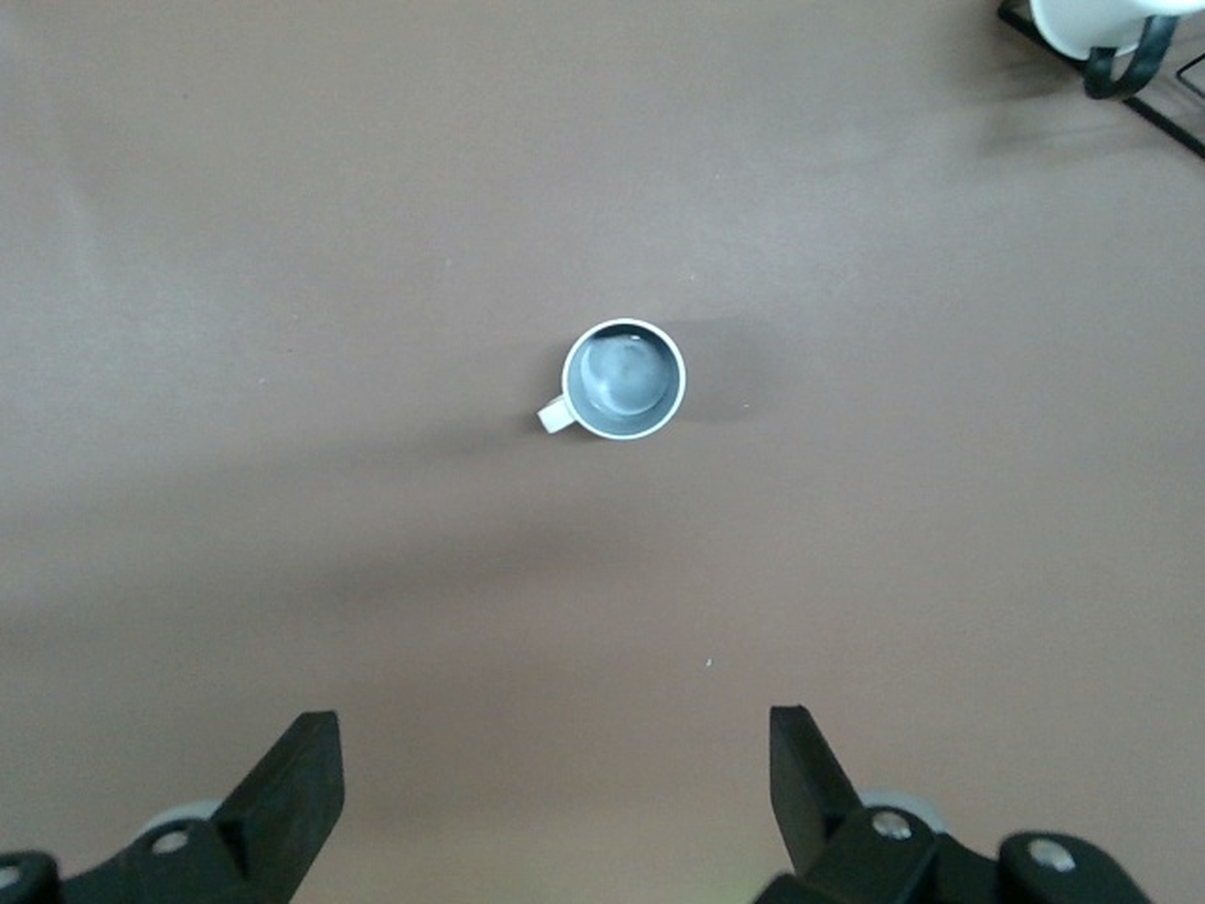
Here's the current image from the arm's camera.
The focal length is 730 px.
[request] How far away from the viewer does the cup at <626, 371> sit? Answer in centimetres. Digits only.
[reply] 58.3
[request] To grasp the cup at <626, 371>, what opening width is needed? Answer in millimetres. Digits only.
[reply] 94
